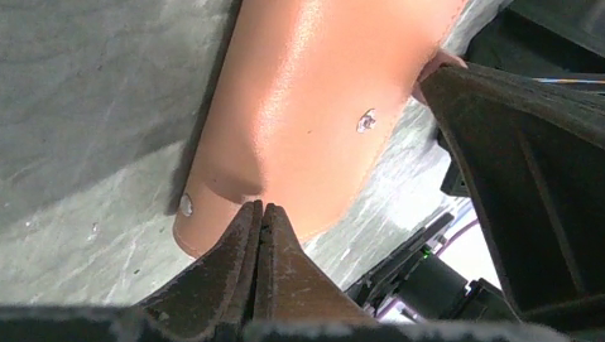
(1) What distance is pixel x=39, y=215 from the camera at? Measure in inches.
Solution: Looks like 5.1 in.
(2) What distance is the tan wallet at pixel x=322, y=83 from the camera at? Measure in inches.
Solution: Looks like 5.6 in.
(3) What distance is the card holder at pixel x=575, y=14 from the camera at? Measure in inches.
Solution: Looks like 12.9 in.
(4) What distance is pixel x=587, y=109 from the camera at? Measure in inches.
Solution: Looks like 6.0 in.
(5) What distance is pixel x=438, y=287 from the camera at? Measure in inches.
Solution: Looks like 22.5 in.
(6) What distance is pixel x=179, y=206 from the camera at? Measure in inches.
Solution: Looks like 6.7 in.
